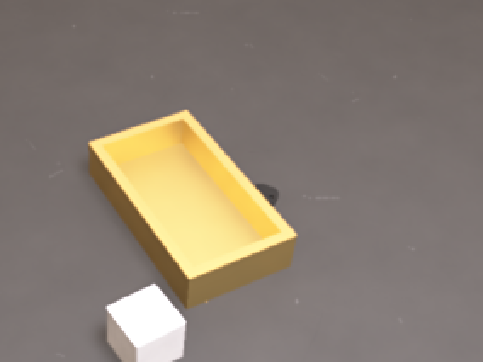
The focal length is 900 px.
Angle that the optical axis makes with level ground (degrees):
43
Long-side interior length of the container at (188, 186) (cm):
14.4
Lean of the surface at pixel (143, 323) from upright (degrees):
90
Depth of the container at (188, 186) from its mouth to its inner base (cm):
2.6
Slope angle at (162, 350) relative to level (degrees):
90
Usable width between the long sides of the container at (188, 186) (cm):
7.5
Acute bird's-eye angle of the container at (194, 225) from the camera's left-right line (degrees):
57
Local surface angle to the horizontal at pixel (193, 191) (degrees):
0
